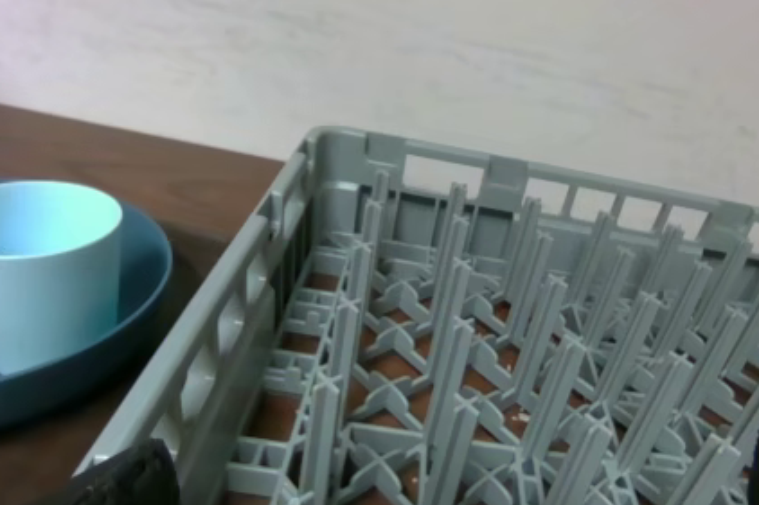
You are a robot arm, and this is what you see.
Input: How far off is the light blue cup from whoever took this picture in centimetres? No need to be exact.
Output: 29 centimetres.
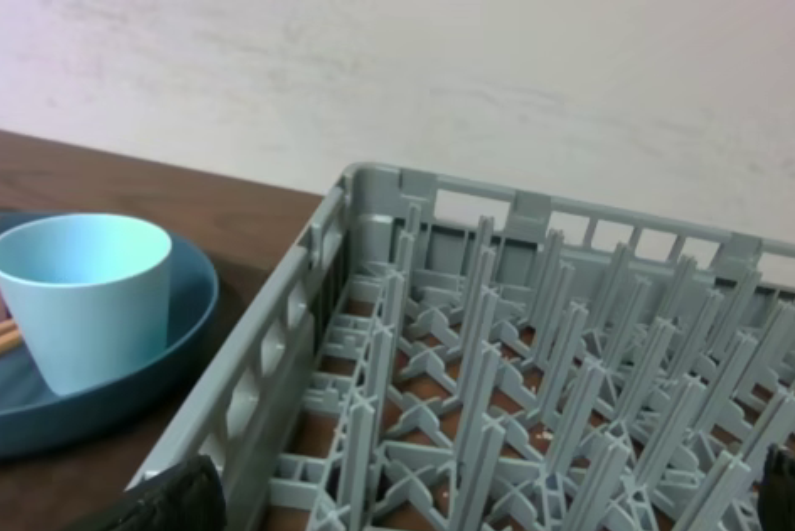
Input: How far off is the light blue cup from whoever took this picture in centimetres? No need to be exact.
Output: 29 centimetres.
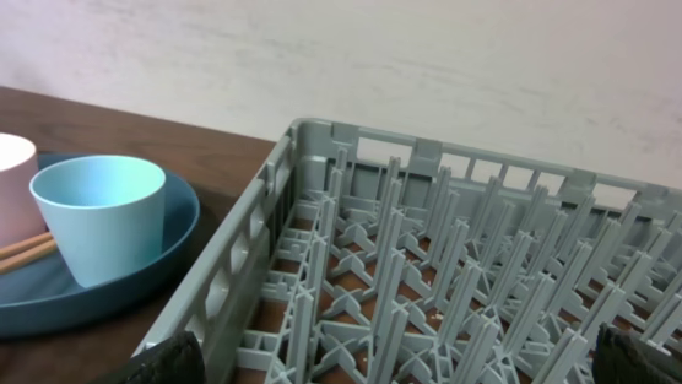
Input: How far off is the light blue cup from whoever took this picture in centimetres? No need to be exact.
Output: 29 centimetres.
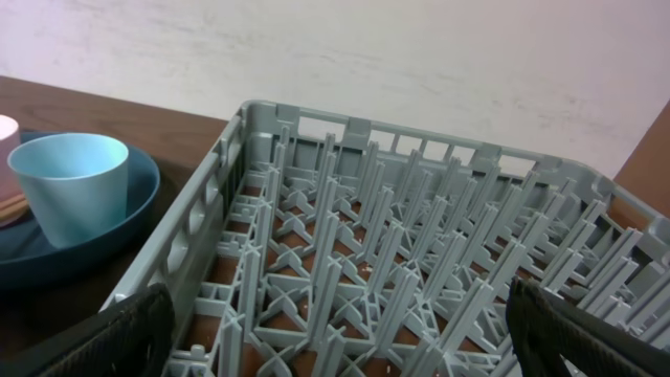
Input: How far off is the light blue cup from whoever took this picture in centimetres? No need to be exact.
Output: 30 centimetres.
